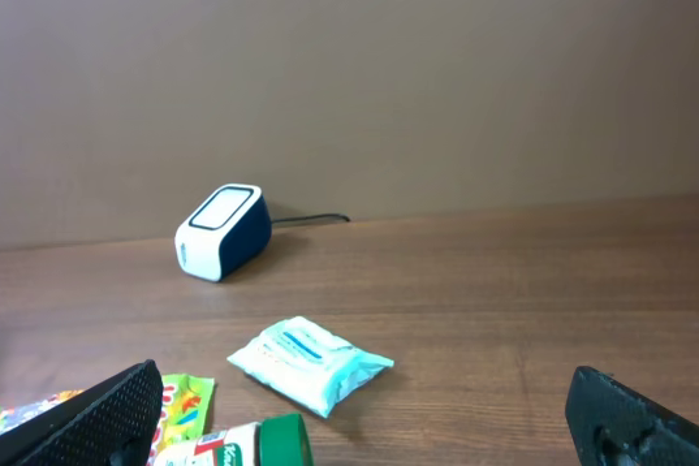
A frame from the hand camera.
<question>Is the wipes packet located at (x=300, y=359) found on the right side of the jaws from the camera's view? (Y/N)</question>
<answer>N</answer>
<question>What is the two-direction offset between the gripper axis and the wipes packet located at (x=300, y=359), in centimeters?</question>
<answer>left by 5.4 cm / down by 16.9 cm</answer>
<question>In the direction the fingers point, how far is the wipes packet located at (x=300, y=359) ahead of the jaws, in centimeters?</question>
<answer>19.9 cm</answer>
